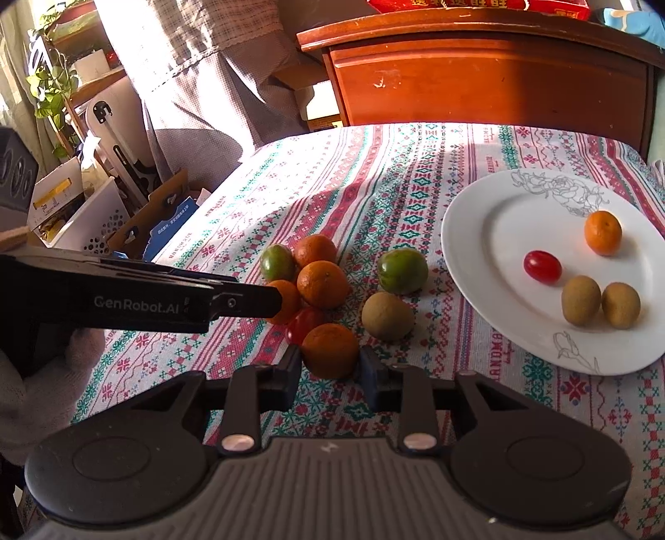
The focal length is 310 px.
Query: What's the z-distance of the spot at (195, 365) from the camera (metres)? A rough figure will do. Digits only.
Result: 0.20
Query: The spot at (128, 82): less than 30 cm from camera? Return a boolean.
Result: False
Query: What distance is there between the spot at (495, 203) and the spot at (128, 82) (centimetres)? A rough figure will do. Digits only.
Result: 87
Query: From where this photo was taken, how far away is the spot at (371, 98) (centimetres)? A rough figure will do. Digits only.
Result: 36
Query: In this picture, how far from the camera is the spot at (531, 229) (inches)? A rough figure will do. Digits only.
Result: 8
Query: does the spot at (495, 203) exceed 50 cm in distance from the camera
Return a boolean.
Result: False
